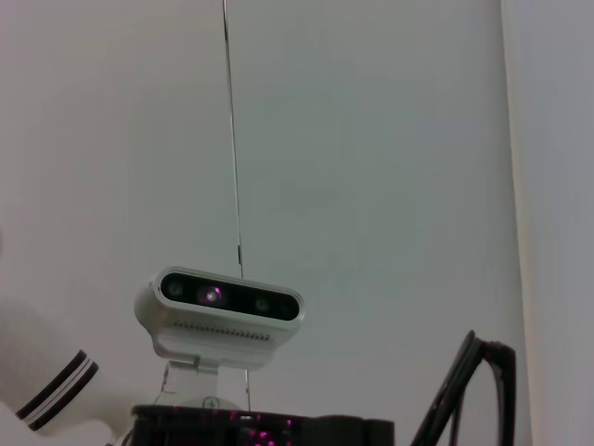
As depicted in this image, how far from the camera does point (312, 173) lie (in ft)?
2.714

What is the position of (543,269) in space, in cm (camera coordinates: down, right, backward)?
(6.3, 33.2, -78.4)

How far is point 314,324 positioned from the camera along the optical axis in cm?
81.6

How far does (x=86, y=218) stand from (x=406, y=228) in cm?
45.6

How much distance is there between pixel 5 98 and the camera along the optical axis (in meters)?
0.751

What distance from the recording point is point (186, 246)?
0.787 metres

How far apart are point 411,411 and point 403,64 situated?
0.519 metres

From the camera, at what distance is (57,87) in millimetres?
766

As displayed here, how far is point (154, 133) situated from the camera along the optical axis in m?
0.788

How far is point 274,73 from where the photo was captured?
32.46 inches

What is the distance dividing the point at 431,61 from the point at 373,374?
0.480 m

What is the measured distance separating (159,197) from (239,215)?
4.49 inches

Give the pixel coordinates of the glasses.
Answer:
(452, 392)

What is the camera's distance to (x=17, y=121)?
753 mm

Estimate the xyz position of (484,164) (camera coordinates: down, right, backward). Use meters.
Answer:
(-0.092, 0.278, -0.871)
